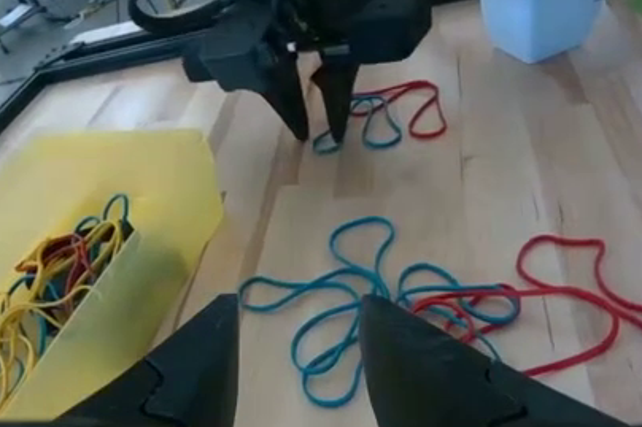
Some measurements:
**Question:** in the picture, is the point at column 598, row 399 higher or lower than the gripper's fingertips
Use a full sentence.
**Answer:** The point at column 598, row 399 is lower in the picture.

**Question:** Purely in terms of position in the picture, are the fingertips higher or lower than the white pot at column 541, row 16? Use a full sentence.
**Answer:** In the picture, the fingertips appear lower than the white pot at column 541, row 16.

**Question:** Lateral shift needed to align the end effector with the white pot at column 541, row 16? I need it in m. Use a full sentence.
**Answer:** The arm's lateral step to align the jaws with the white pot at column 541, row 16 is 0.205 m to the right.

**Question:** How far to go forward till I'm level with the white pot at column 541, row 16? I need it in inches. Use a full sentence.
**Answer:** Looking down the gripper's axis, the fingertips are behind the white pot at column 541, row 16 by 12.6 in.

